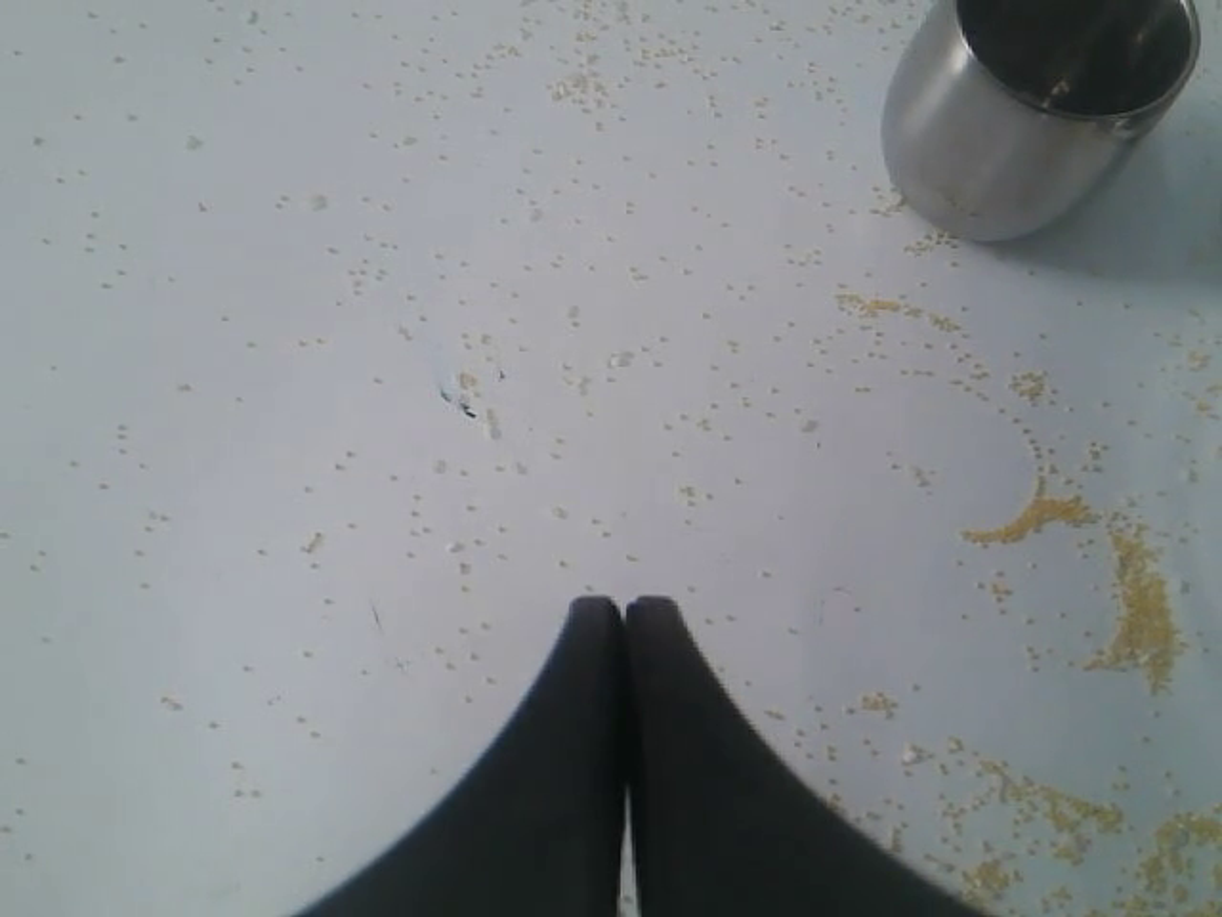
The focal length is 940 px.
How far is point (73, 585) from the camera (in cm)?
27.5
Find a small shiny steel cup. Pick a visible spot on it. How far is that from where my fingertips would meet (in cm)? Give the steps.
Where the fingertips would meet: pixel (622, 667), depth ~ 12.0 cm
Small shiny steel cup: pixel (1020, 100), depth ~ 24.9 cm
Ahead = object depth - fingertip depth = 24.9 - 12.0 = 12.9 cm
Right of the fingertips ~ 10.6 cm
Down from the fingertips ~ -11.5 cm
Total distance = sqrt(ahead**2 + right**2 + down**2) = sqrt(12.9**2 + 10.6**2 + (-11.5)**2) = 20.3 cm
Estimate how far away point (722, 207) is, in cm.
31.8
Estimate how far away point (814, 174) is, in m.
0.32
